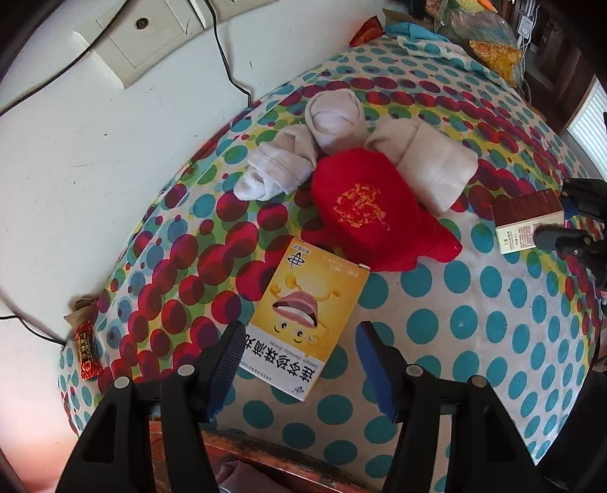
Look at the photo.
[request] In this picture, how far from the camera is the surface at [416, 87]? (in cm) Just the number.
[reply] 19.3
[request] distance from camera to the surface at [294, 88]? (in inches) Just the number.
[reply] 8.5
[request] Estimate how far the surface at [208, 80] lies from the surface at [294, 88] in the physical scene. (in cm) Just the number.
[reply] 10.4
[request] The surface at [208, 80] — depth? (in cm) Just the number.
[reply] 15.9
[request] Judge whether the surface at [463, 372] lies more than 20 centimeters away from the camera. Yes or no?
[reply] no
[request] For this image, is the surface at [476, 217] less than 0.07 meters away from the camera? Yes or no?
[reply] no
